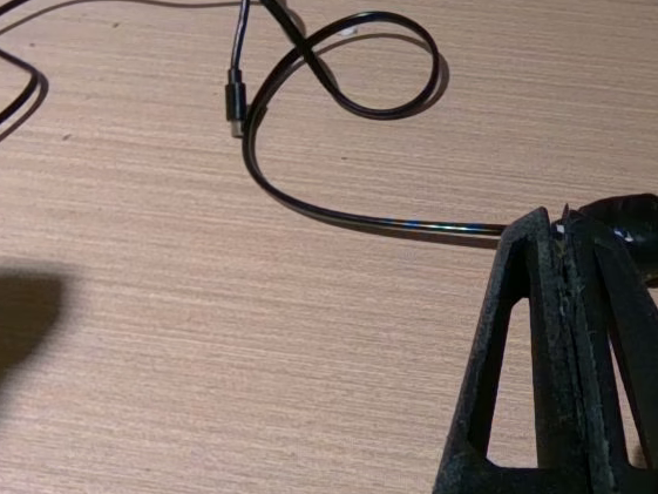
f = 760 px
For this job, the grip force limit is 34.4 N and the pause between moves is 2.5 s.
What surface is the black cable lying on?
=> The black cable is lying on a light brown, wood-grained tabletop.
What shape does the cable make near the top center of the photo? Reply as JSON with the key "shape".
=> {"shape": "loop"}
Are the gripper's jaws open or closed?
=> The gripper's jaws are closed, with their tips together.
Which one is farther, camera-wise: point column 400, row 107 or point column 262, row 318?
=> point column 400, row 107
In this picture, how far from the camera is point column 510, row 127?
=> roughly 32.1 centimetres
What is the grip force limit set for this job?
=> The grip force limit is 34.4 N.
